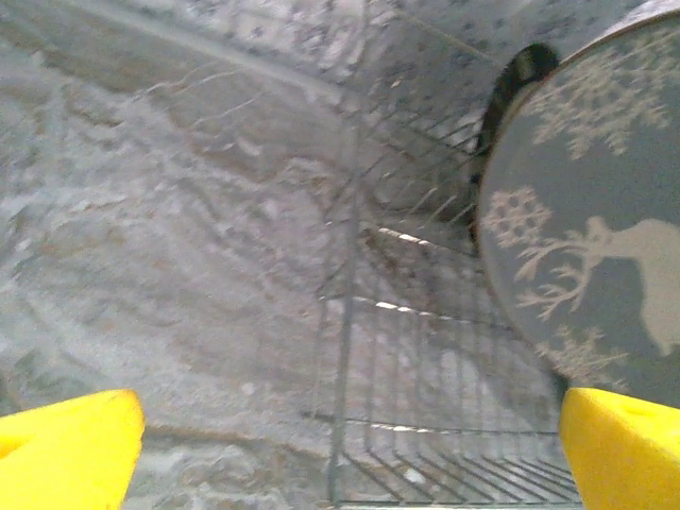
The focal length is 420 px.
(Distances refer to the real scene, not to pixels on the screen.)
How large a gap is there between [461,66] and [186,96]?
12.71 inches

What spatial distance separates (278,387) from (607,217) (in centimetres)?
27.9

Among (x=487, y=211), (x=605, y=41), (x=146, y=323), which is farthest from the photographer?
(x=146, y=323)

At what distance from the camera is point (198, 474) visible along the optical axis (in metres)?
0.313

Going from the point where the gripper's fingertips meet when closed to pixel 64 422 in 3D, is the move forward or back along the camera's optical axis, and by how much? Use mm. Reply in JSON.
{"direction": "back", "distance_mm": 19}

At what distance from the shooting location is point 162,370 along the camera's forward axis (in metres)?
0.325

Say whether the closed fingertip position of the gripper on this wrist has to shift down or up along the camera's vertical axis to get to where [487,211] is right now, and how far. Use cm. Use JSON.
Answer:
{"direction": "up", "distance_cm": 6.6}

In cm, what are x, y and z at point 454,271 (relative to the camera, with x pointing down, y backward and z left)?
(1.9, -49.9, -13.0)

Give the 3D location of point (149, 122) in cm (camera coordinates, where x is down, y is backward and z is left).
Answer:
(-12.4, -38.6, 18.3)

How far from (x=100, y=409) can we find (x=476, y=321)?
45.9cm

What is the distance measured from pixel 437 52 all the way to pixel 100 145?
0.373 metres

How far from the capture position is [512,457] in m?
0.449

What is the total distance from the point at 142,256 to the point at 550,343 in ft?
1.042

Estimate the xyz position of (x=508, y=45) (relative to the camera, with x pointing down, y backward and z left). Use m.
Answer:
(-0.243, -0.477, -0.188)

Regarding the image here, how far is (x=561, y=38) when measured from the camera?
0.467 meters

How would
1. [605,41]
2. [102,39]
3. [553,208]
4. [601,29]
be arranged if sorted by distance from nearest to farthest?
[605,41]
[553,208]
[102,39]
[601,29]

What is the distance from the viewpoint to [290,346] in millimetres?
378

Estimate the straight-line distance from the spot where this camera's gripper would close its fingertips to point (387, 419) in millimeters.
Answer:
330

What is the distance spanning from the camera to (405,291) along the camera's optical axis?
0.457 meters

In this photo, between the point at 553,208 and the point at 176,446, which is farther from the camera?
the point at 176,446

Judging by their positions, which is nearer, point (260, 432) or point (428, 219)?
point (260, 432)

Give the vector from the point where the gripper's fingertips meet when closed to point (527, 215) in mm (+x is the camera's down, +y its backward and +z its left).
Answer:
(-62, -186, -121)

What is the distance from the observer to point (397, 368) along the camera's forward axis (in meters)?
0.421

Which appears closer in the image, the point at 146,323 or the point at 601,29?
the point at 146,323

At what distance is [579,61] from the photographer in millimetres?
243

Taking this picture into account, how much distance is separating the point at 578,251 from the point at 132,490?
0.343 metres

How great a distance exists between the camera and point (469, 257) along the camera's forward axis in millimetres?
518
